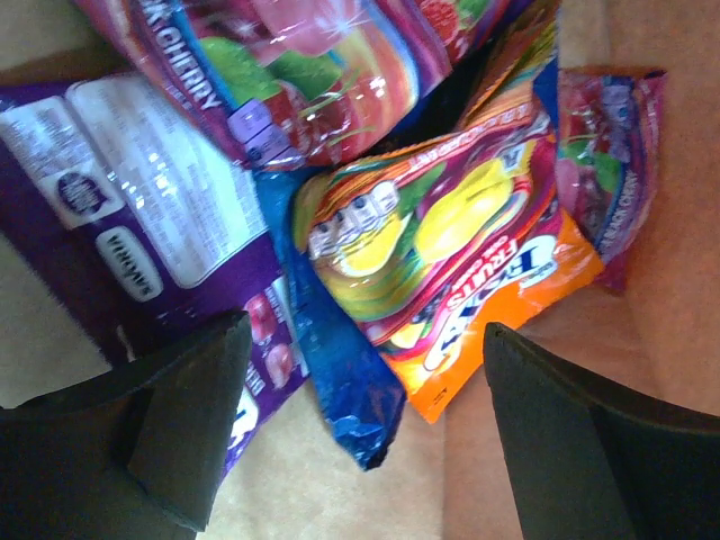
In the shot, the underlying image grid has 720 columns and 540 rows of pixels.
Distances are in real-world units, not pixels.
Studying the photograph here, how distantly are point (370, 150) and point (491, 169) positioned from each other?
5.2 centimetres

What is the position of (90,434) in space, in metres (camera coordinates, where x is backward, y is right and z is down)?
(-0.065, -0.041, 0.024)

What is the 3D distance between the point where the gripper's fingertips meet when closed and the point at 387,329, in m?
0.033

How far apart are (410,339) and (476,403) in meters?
0.092

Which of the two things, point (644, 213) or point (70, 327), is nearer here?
point (70, 327)

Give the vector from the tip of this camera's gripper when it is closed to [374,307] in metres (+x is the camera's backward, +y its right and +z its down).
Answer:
(-0.022, 0.004, -0.005)

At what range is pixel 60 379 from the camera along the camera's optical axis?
0.119 m

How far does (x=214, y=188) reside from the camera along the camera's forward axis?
130 millimetres

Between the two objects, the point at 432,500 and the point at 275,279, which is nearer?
the point at 275,279

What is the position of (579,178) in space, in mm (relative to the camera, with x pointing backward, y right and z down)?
(-240, 117, -53)

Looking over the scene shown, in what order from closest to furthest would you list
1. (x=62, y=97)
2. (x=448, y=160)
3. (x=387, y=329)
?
(x=62, y=97) < (x=448, y=160) < (x=387, y=329)

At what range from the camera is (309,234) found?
149 millimetres

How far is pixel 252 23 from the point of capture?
113mm

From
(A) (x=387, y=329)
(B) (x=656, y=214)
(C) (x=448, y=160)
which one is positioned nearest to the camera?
(C) (x=448, y=160)

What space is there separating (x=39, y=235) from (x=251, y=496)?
126mm

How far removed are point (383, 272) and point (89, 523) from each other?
116 mm

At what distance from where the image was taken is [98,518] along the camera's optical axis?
0.234ft

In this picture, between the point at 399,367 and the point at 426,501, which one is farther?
the point at 426,501

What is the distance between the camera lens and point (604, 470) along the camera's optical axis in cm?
7.2

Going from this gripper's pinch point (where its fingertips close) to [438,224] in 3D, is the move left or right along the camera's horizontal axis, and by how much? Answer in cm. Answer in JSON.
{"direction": "right", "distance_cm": 2.8}

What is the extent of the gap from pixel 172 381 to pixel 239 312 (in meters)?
0.055

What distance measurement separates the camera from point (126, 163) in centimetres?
11.1

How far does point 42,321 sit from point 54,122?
0.169 feet

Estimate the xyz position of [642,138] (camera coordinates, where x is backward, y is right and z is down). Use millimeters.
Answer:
(-214, 136, -66)

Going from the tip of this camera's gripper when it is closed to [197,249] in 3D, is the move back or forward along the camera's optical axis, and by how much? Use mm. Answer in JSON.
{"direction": "back", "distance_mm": 19}

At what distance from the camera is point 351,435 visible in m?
0.196

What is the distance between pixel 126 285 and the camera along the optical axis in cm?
11.9
